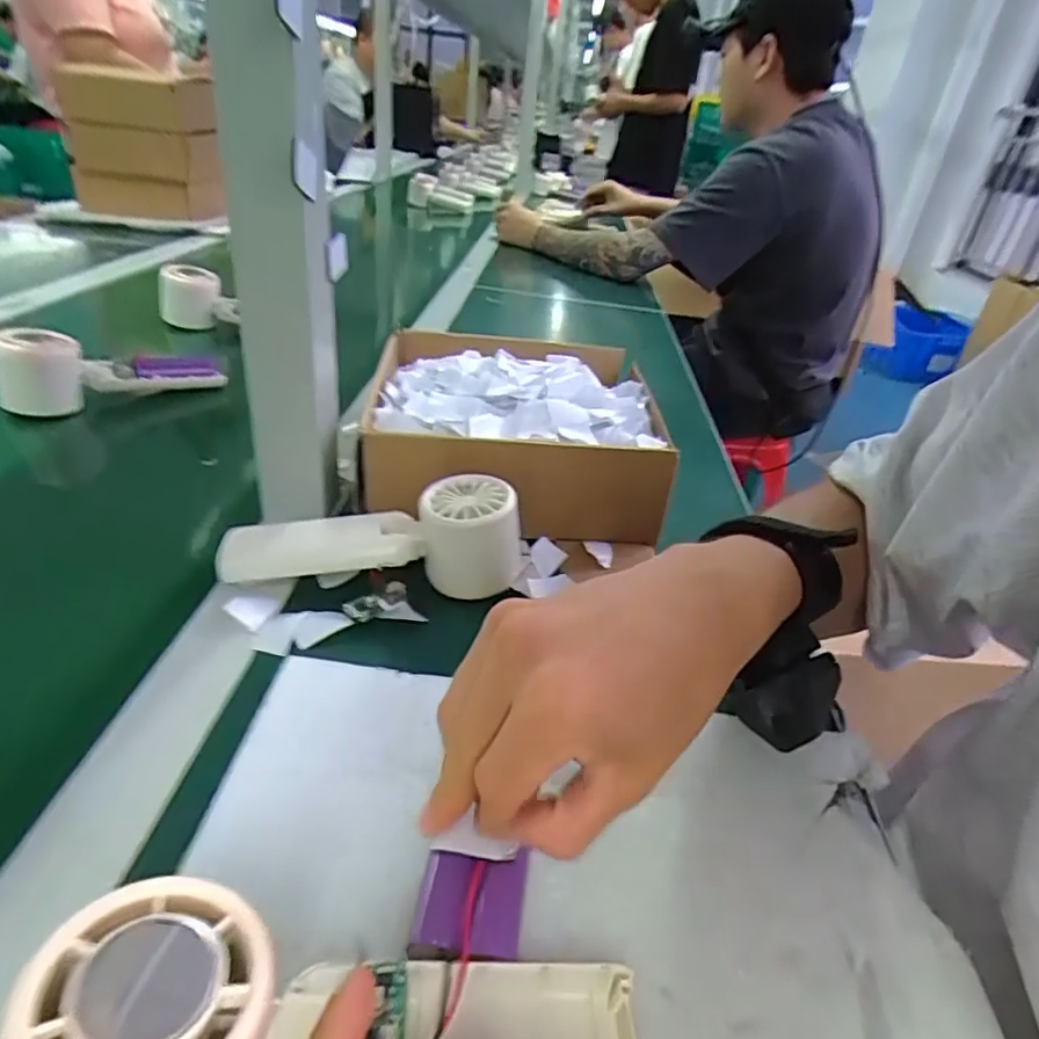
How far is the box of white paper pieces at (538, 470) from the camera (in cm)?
50.7
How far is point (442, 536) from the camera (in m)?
0.36
